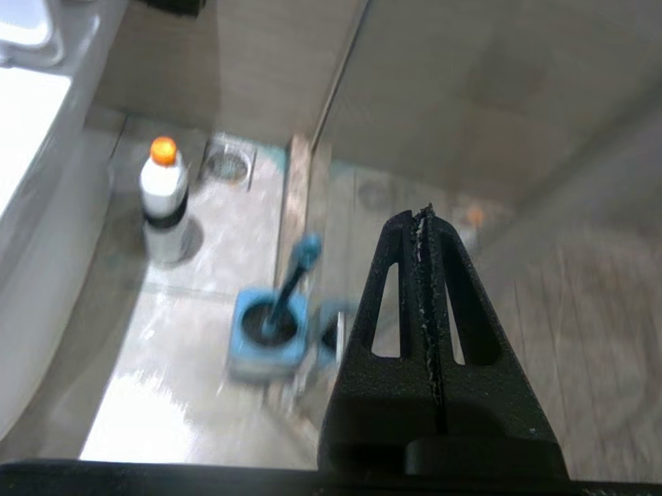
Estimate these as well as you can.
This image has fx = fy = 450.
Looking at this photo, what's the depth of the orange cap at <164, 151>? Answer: Depth: 60.4 cm.
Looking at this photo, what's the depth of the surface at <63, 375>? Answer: Depth: 68.7 cm.
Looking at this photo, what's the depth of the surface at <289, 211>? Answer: Depth: 89.1 cm.
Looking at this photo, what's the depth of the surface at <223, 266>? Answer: Depth: 83.7 cm.
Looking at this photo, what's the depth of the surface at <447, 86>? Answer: Depth: 79.5 cm.
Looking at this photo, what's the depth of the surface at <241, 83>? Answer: Depth: 84.8 cm.
